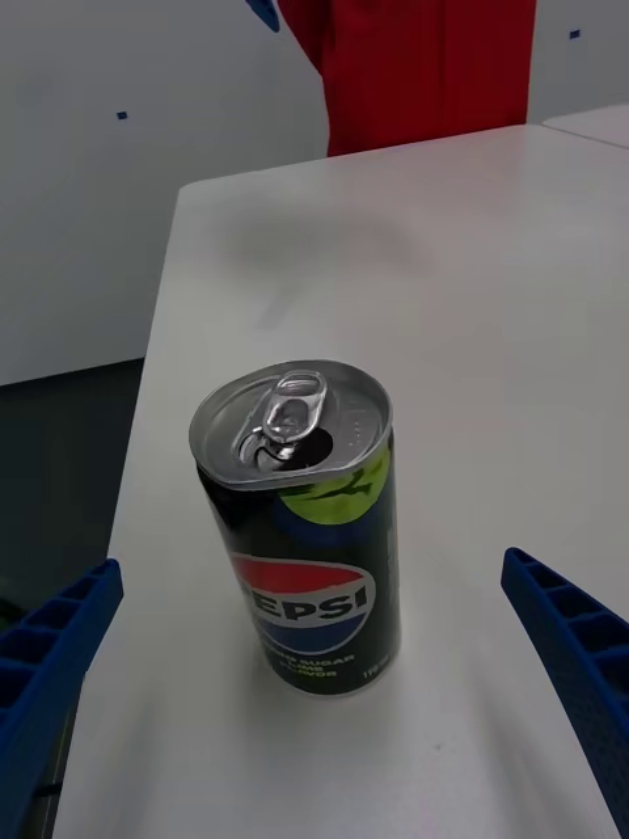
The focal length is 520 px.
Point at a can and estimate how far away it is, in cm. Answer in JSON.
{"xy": [300, 485], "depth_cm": 11.3}
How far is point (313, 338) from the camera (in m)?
0.37
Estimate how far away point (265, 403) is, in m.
0.14
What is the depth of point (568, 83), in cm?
160.6
